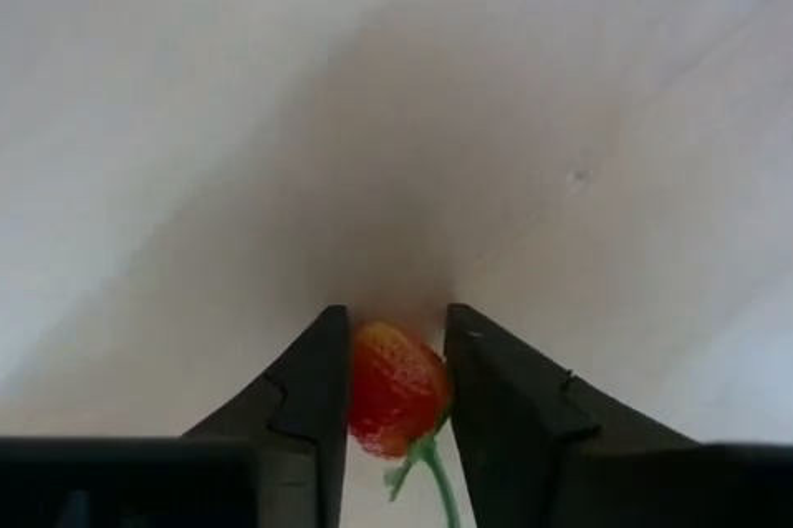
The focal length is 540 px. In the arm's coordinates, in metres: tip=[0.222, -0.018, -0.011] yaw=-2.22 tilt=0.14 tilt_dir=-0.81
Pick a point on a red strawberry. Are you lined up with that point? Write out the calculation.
Red strawberry: at (394, 391)
Going straight down, the gripper lands at: (382, 328)
Offset right in the picture ~ 0.000 m
Offset up in the picture ~ -0.002 m
Picture right, in the arm's axes = (cos(yaw), sin(yaw)) = (cos(-2.22), sin(-2.22)) = (-0.605, -0.797)
Picture up, in the arm's axes = (-sin(yaw), cos(yaw)) = (0.797, -0.605)
Move = offset right * picture right + offset up * picture up = 0.000 * (-0.605, -0.797) + (-0.002) * (0.797, -0.605) = (-0.002, 0.001) m
Goal = tip + move = (0.222, -0.018) + (-0.002, 0.001) = (0.220, -0.017) m
Length of the move = sqrt((-0.002)**2 + 0.001**2) = 0.002 m
Lined up (within 0.02 m)? 0.002 < 0.02, so yes
